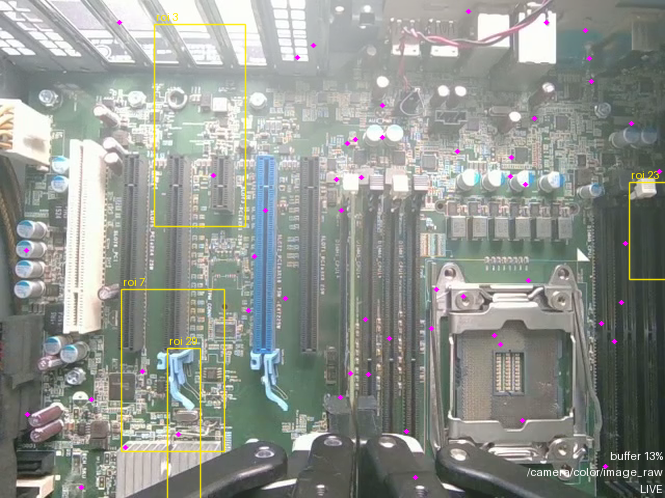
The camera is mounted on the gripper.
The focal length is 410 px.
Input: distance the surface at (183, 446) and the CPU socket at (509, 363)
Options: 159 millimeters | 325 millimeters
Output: 159 millimeters
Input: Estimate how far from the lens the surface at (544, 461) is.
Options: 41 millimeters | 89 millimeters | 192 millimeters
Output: 192 millimeters
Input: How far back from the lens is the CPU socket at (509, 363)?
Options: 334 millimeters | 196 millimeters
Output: 196 millimeters
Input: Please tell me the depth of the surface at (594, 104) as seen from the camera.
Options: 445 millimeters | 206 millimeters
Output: 206 millimeters
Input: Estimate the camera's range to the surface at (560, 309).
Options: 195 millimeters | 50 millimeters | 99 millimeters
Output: 195 millimeters
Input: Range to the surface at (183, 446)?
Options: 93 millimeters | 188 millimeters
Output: 188 millimeters
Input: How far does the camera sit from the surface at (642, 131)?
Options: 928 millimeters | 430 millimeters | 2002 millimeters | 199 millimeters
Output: 199 millimeters
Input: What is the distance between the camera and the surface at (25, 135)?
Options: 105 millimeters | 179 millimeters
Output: 179 millimeters
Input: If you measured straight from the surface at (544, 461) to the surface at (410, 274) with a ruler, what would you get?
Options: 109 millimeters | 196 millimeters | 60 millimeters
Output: 109 millimeters
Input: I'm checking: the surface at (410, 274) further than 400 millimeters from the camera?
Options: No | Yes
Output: No
